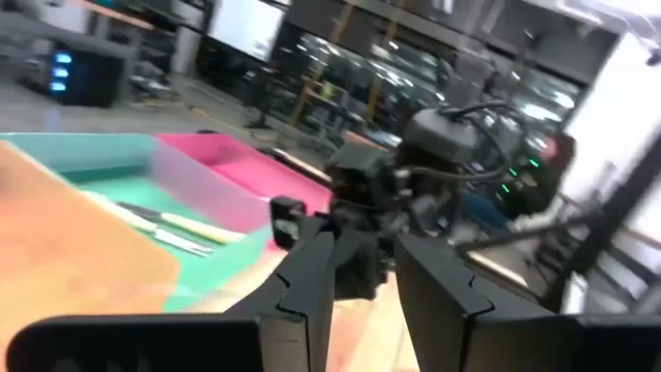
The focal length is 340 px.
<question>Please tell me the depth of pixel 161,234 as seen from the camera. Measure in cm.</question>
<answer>40</answer>
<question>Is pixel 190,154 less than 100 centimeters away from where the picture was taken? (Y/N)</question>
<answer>Y</answer>
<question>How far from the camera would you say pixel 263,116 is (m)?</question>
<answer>4.47</answer>
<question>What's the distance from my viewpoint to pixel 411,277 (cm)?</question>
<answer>9</answer>
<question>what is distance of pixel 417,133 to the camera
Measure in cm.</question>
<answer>30</answer>
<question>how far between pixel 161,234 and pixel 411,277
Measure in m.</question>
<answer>0.38</answer>
